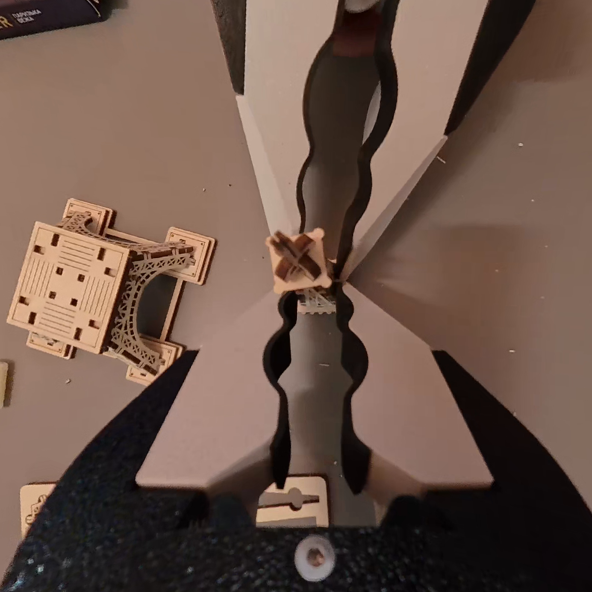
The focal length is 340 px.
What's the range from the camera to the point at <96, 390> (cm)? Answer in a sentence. In camera coordinates, the point at <96, 390> has a depth of 19.1 centimeters.
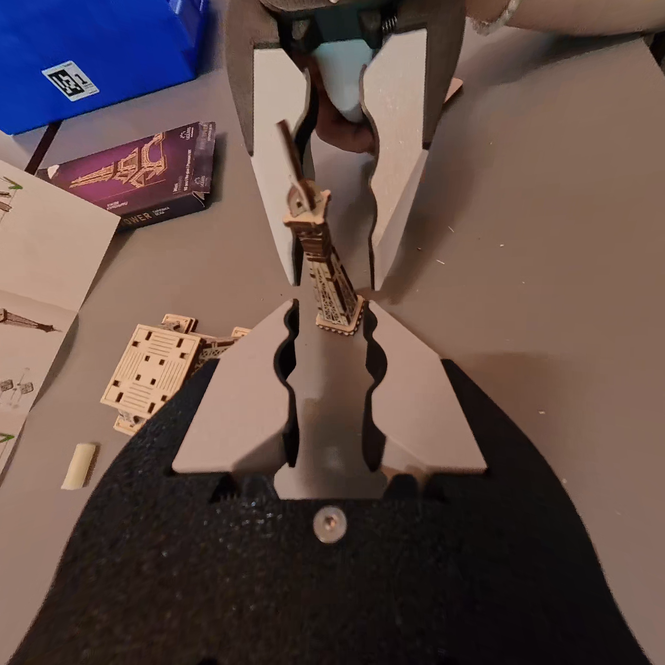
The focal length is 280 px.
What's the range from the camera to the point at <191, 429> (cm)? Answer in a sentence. In camera coordinates, the point at <191, 429> has a depth of 7.1 centimeters.
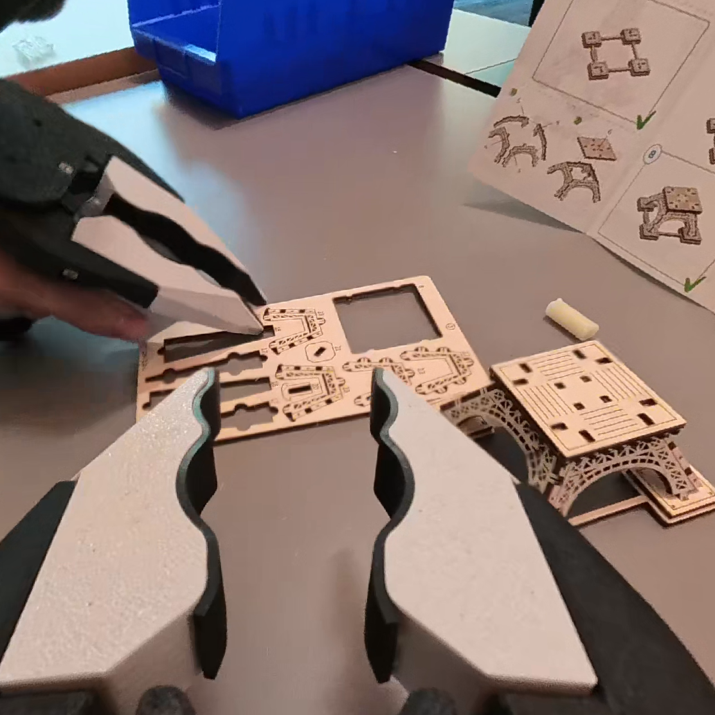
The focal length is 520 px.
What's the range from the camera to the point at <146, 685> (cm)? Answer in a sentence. In camera coordinates, the point at <146, 685> has a depth of 5.9 centimeters.
